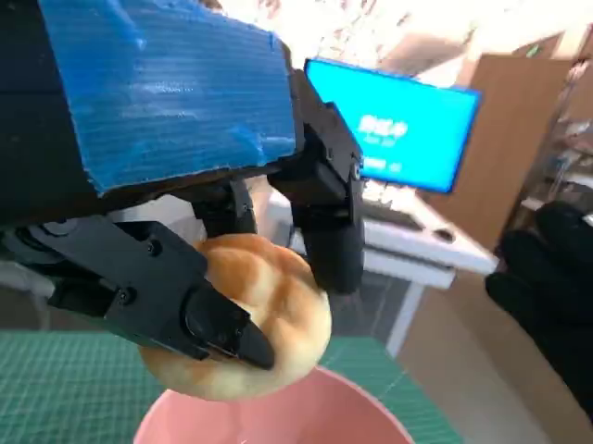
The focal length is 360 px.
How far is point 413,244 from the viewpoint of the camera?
115.0cm

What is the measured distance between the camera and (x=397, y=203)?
152.6 centimetres

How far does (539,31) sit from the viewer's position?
12.005ft

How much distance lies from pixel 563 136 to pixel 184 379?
3.620 metres

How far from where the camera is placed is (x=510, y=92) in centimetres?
320.7

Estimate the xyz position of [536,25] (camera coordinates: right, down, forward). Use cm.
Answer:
(248.7, -206.1, 371.9)

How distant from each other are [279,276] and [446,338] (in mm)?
2414

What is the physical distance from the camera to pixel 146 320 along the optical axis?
0.080m

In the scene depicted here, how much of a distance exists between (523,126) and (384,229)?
2710mm

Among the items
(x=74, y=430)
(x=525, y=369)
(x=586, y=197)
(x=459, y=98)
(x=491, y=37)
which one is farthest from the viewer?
(x=491, y=37)

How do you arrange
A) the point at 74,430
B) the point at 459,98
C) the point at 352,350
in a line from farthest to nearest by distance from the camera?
1. the point at 459,98
2. the point at 352,350
3. the point at 74,430

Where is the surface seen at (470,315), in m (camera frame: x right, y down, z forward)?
(1.283, 0.672, 2.649)

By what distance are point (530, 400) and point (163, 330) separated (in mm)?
2318

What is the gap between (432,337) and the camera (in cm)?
221.1

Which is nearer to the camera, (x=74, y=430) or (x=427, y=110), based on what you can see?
(x=74, y=430)

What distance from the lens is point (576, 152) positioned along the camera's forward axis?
111.35 inches

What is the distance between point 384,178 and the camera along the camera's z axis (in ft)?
4.221

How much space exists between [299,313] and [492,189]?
11.934 ft

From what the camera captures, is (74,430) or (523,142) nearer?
(74,430)

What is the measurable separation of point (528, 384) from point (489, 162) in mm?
2021

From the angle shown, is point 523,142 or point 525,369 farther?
point 523,142

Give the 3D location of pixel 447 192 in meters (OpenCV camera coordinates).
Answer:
(0.540, -0.113, 1.290)

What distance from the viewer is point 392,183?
50.94 inches
